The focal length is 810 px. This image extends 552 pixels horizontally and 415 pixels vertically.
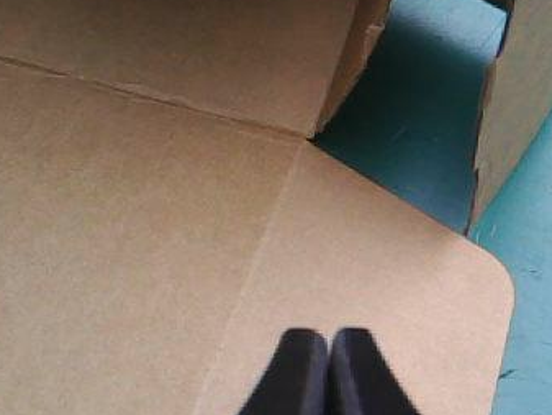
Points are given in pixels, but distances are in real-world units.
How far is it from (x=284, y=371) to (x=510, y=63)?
0.164 m

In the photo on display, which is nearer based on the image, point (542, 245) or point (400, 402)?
point (400, 402)

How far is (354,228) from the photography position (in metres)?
0.322

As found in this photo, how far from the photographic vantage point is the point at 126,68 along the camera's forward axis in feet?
1.194

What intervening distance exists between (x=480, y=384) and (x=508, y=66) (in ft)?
0.383

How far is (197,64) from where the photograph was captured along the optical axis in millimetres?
362

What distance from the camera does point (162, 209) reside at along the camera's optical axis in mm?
333

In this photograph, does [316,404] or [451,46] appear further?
[451,46]

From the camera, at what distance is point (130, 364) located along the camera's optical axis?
303 millimetres

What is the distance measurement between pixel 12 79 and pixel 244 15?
4.23 inches

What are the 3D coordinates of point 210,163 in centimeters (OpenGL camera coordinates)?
(-2.7, 1.9, -34.0)

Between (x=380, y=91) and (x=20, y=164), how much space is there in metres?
0.156

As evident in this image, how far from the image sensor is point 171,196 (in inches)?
13.19

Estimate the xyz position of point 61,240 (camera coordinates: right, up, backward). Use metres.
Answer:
(-0.085, -0.013, -0.330)

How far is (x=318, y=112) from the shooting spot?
1.137ft

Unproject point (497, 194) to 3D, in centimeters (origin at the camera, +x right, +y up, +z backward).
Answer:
(8.9, 0.5, -32.3)

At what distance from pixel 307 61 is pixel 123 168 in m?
0.093

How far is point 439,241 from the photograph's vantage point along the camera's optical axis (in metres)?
0.316

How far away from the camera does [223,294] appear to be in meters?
0.313

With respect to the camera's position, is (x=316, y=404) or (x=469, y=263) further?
(x=469, y=263)
